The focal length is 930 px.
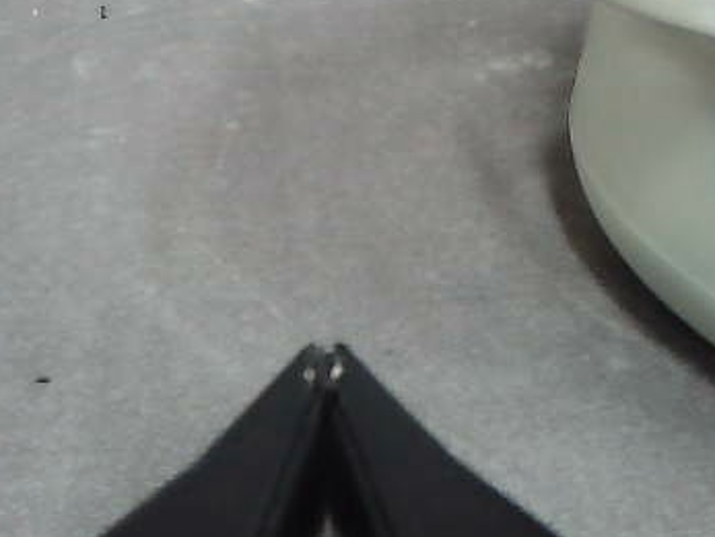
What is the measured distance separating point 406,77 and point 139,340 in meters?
0.188

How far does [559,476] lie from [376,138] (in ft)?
0.545

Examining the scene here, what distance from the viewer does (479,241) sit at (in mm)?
323

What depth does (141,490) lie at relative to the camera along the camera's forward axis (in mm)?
245

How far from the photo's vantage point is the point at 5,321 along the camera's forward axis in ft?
0.946

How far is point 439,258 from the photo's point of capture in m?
0.316

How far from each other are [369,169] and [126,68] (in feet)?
0.438

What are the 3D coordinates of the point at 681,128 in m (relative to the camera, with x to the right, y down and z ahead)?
(0.083, -0.036, 0.242)

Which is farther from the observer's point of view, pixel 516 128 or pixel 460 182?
pixel 516 128

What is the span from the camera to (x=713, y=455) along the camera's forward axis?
0.258 meters

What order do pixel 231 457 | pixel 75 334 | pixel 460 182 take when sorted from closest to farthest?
pixel 231 457 → pixel 75 334 → pixel 460 182

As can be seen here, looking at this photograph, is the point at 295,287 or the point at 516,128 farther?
the point at 516,128

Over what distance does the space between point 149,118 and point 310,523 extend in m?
0.290

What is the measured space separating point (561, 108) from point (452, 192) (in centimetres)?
7.9

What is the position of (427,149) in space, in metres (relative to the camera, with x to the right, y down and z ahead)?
(0.028, -0.047, 0.367)

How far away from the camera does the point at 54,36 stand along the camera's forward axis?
43.6 cm

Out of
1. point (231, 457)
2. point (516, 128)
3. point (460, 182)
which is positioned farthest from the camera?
point (516, 128)

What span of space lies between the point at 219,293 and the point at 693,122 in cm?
15.1

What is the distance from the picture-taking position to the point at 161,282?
0.304 metres

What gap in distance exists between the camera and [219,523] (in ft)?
0.281

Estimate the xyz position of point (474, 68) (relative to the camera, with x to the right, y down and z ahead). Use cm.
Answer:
(5.3, -9.0, 41.8)

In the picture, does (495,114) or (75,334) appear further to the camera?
(495,114)

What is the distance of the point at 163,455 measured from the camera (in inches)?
9.94
